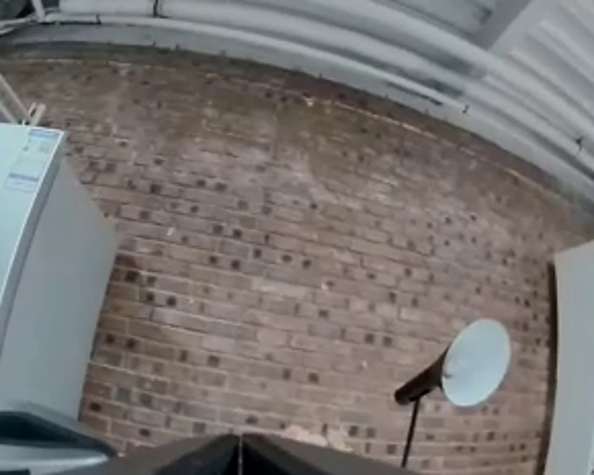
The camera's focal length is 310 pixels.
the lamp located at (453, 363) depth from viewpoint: 504 mm
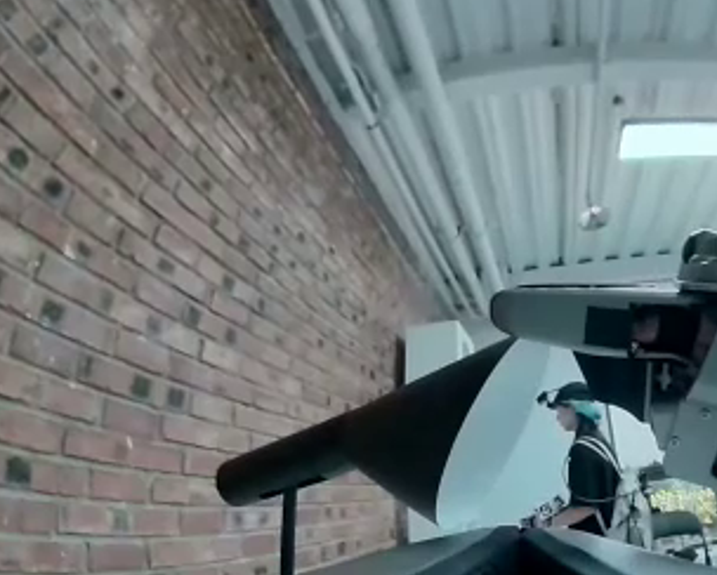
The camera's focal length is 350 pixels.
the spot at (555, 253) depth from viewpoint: 2694 mm
